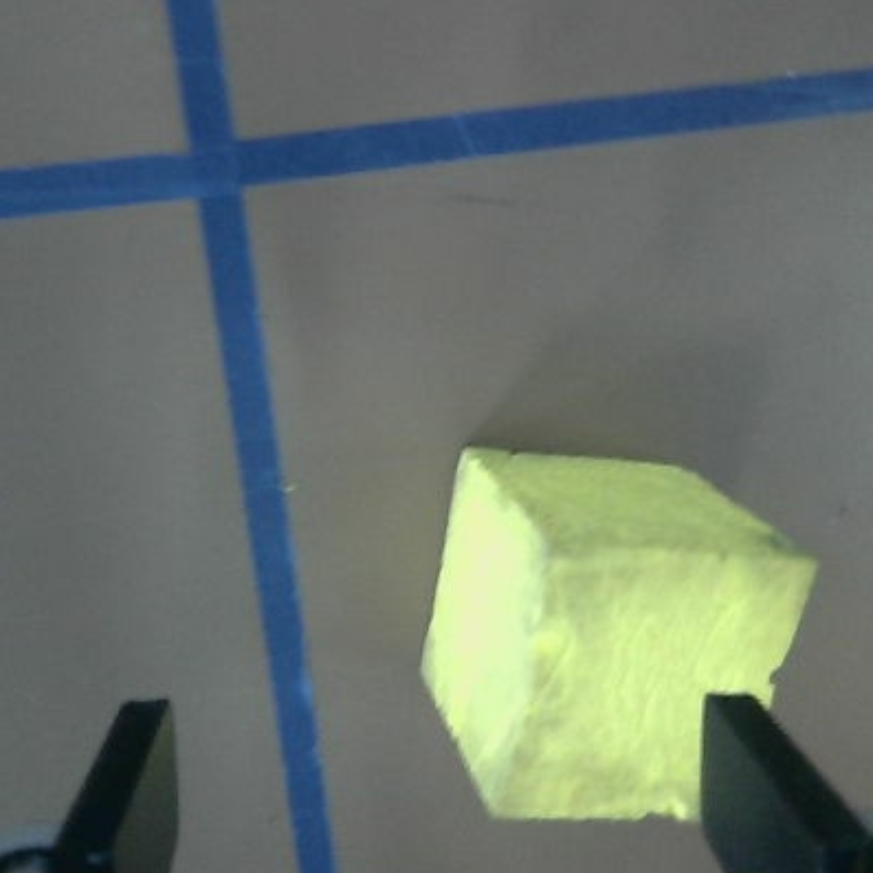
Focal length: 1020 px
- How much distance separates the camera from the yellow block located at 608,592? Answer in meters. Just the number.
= 0.197
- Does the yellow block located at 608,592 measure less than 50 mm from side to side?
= No.
